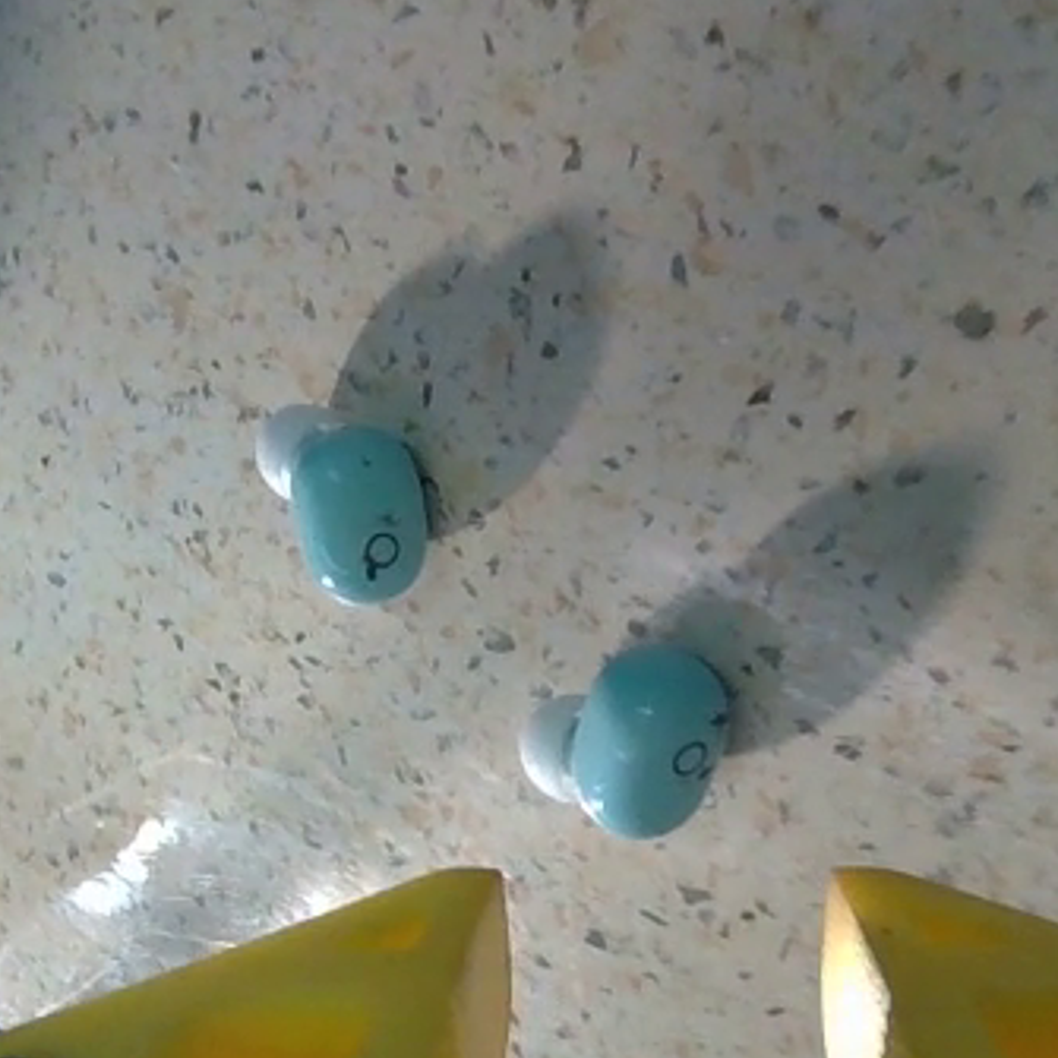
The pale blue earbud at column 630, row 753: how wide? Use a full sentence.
The physical width of the pale blue earbud at column 630, row 753 comes out to 17 mm.
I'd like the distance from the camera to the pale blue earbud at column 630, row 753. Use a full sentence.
Along the camera's viewing axis, the pale blue earbud at column 630, row 753 is 126 mm out.
